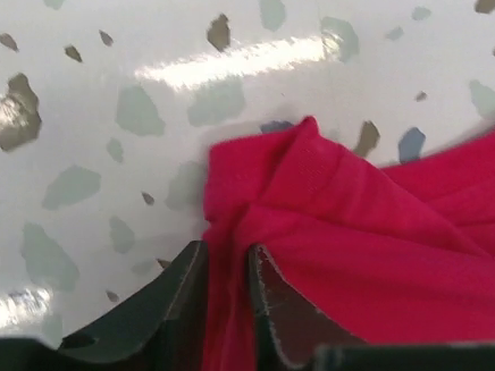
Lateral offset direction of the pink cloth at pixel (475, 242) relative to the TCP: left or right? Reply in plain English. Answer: To reach the pink cloth at pixel (475, 242), the hand has to go right.
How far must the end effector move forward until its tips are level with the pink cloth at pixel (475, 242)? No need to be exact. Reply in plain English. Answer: For the fingertips to be even with the pink cloth at pixel (475, 242), the arm must advance 2 cm.
